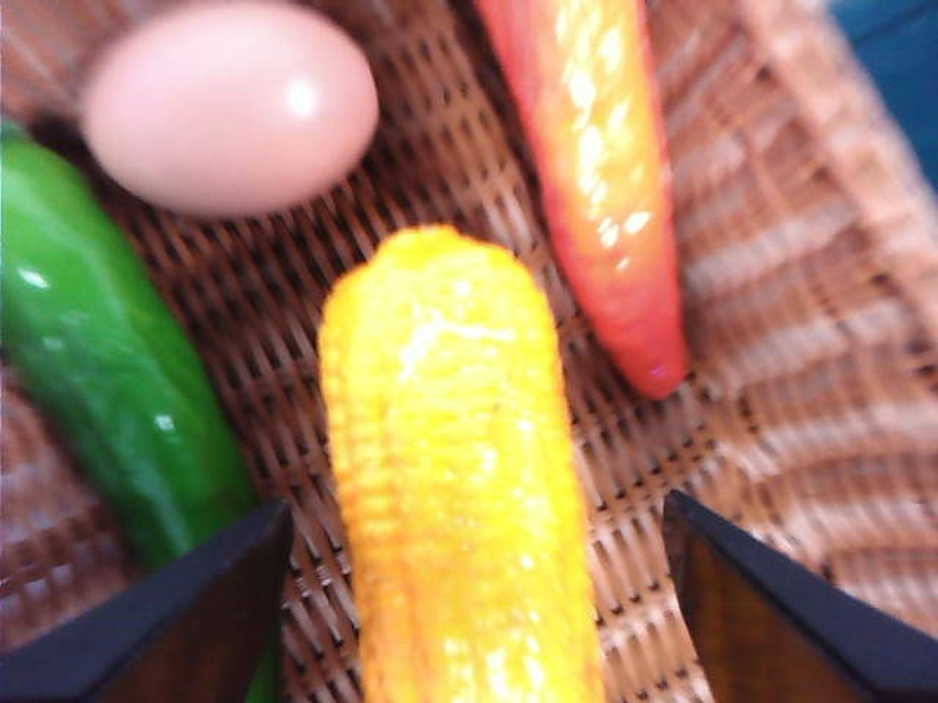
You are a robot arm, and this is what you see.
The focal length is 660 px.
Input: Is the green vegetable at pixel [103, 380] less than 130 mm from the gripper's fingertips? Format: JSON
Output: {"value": true}
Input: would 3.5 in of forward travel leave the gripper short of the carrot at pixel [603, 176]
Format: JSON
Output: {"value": false}
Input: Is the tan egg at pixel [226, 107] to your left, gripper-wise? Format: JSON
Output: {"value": true}
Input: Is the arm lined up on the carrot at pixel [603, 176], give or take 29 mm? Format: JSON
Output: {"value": false}
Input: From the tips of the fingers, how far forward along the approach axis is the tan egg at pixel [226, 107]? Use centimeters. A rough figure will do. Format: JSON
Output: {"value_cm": 4}
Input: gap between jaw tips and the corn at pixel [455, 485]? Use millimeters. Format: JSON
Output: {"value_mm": 10}
